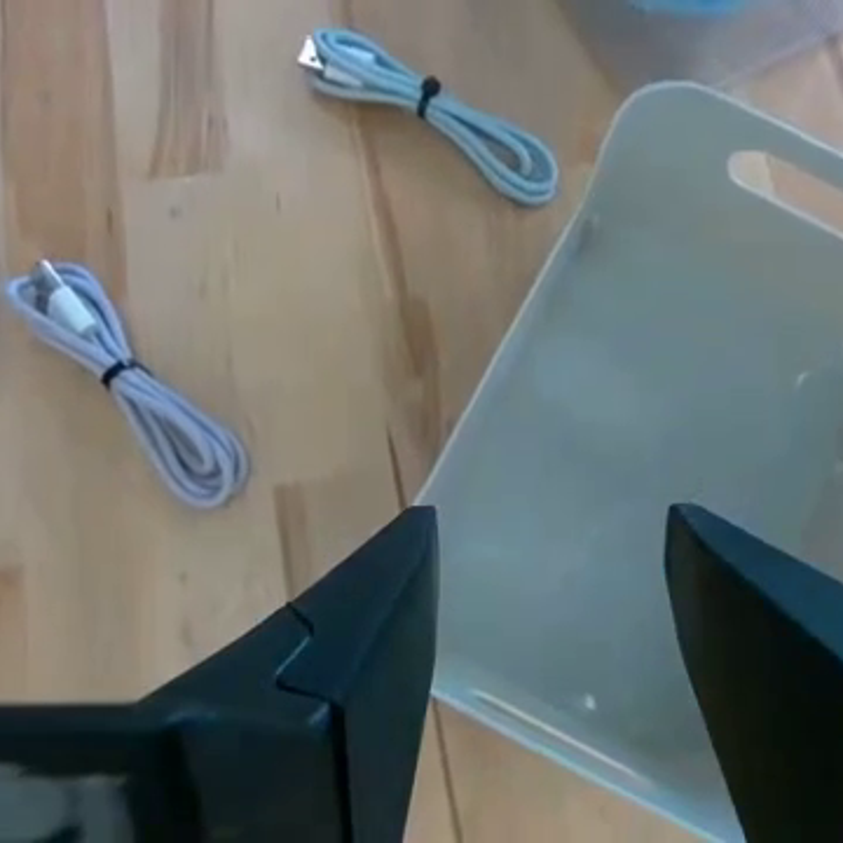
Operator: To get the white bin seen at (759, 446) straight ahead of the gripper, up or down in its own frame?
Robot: down
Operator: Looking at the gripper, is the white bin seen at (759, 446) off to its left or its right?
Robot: right
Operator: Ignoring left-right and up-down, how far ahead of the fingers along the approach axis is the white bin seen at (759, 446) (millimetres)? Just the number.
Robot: 174
